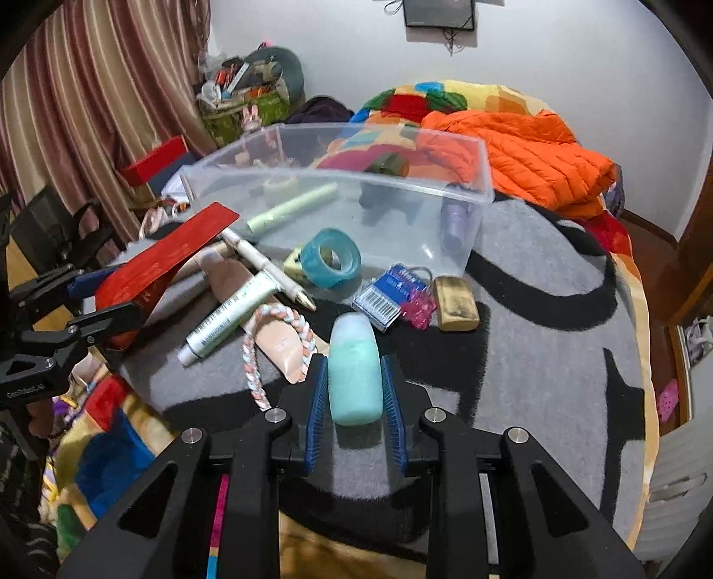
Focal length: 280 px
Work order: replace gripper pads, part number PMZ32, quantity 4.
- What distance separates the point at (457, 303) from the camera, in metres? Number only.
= 0.163
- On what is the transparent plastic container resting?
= The transparent plastic container is resting on the grey and black blanket.
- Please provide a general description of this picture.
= The picture shows a robotic gripper in a bedroom, positioned over a bed covered with a grey and black blanket on which a clear plastic bin and various small items are placed.
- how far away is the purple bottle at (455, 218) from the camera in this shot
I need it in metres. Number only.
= 0.152
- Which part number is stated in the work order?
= The part number stated in the work order is PMZ32.
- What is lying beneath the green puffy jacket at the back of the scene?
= The puffy jacket is orange rather than green, and it is lying on a multicoloured blanket.
